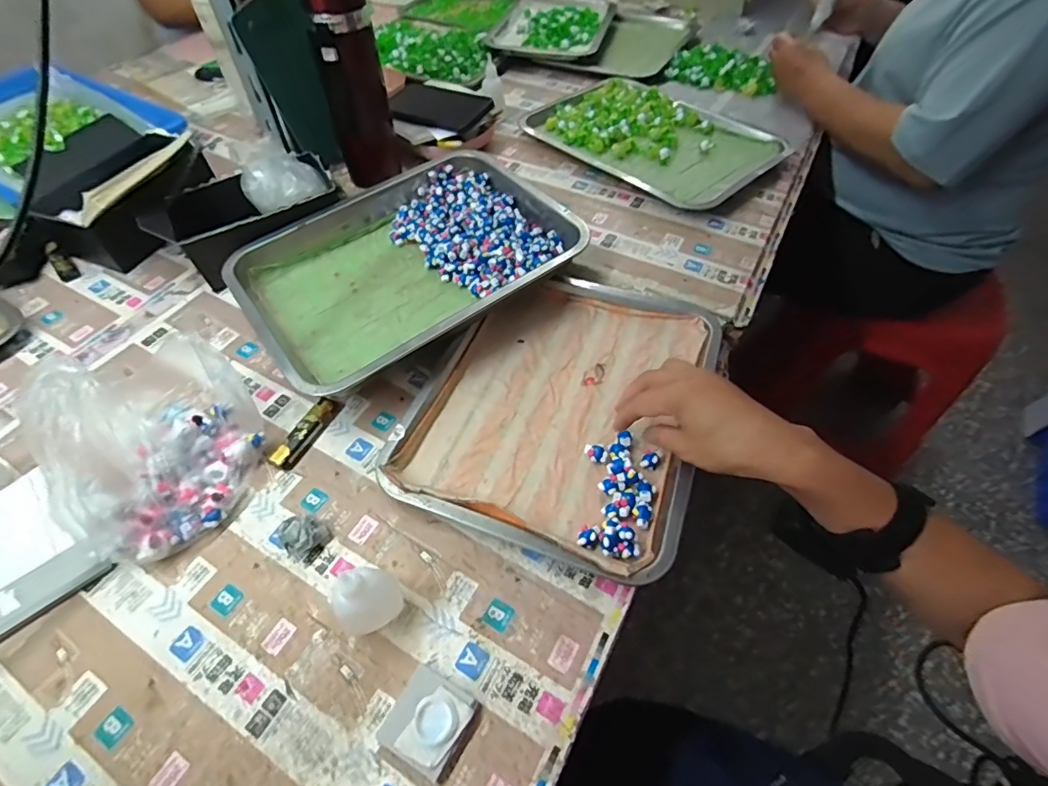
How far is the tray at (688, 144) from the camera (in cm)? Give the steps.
Edge pixels: (523, 121), (791, 151)
Physical span ~ 40.1 cm
Span in pixels = sqrt((791 - 523)**2 + (151 - 121)**2) = 270 px
Focal length ~ 500 px
Distance = focal length * physical span / span in pixels = 500 * 40.1 / 270 = 74.3 cm
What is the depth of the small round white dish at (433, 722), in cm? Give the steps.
Edge pixels: (424, 698), (447, 741)
Physical span ~ 3.3 cm
Span in pixels = sqrt((447 - 424)**2 + (741 - 698)**2) = 49 px
Distance = focal length * physical span / span in pixels = 500 * 3.3 / 49 = 33.7 cm
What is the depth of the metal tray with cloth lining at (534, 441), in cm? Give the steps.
Edge pixels: (381, 456), (674, 560)
Physical span ~ 30.4 cm
Span in pixels = sqrt((674 - 381)**2 + (560 - 456)**2) = 311 px
Distance = focal length * physical span / span in pixels = 500 * 30.4 / 311 = 48.9 cm
